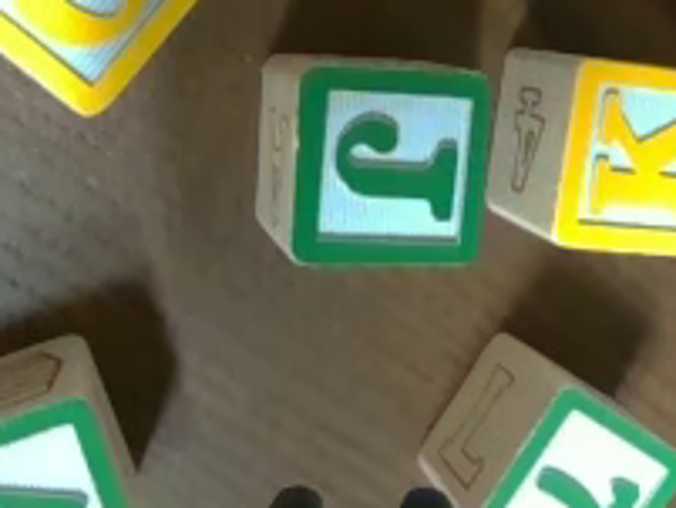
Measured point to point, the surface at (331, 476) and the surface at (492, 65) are 0.081 m apart.
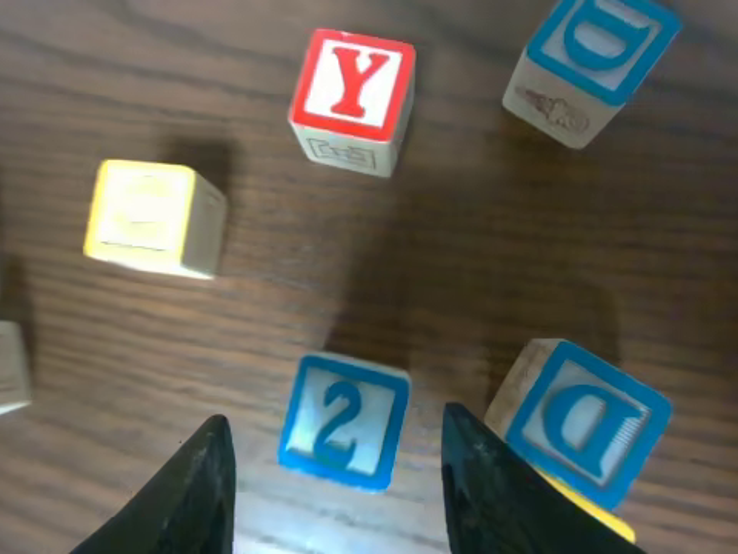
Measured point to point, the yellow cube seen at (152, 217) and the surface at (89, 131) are 0.068 m apart.
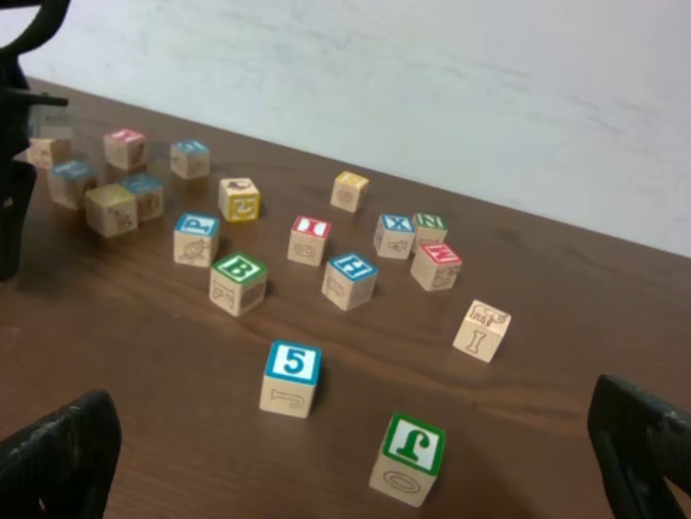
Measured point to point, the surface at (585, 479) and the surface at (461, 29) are 0.447 m apart.
